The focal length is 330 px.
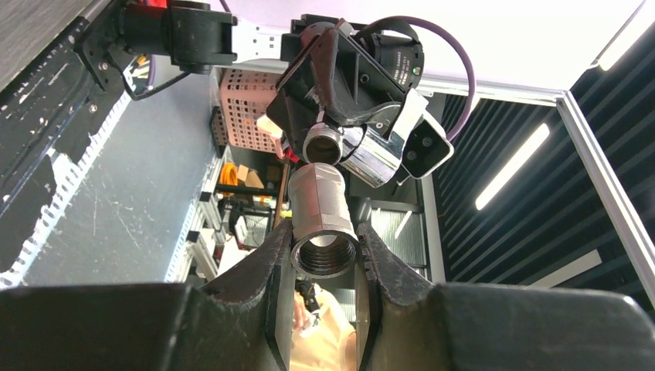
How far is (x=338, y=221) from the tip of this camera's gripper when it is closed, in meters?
0.03

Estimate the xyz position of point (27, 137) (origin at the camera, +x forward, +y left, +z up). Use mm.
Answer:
(329, 299, 50)

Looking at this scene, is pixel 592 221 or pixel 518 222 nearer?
pixel 592 221

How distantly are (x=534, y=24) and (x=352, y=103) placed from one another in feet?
2.46

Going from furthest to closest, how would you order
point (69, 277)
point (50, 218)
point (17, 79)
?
1. point (69, 277)
2. point (50, 218)
3. point (17, 79)

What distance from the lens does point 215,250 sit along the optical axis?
102.9 cm

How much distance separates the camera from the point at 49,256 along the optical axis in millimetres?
369

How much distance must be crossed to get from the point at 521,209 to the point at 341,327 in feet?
8.15

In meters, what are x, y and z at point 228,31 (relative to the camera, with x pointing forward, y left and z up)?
(0.446, 0.133, 0.210)

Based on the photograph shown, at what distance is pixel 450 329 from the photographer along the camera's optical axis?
0.03m

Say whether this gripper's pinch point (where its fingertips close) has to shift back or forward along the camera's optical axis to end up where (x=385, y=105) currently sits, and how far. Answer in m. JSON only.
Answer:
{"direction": "forward", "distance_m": 0.066}

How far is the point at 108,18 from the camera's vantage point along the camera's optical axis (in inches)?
16.44

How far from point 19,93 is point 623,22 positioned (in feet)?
3.41

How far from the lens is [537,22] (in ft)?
2.35

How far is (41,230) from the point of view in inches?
13.98

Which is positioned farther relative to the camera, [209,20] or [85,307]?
[209,20]

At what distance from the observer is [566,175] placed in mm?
2447

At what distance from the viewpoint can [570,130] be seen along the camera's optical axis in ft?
2.69

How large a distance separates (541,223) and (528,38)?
2.38m

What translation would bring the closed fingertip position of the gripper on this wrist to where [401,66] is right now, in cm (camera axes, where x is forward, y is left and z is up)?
(16.7, -7.3, 13.3)

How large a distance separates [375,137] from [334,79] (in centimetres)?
4.2

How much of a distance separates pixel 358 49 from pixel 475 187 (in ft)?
13.01

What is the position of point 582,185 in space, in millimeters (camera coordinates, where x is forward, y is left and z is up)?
(2290, -1768, 18)

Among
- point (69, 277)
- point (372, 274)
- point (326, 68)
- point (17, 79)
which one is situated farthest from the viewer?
point (69, 277)

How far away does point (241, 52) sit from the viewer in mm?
471

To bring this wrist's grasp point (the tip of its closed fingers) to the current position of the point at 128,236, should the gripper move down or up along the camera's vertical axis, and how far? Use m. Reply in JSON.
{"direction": "down", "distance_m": 0.061}

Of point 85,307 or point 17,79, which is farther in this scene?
point 17,79
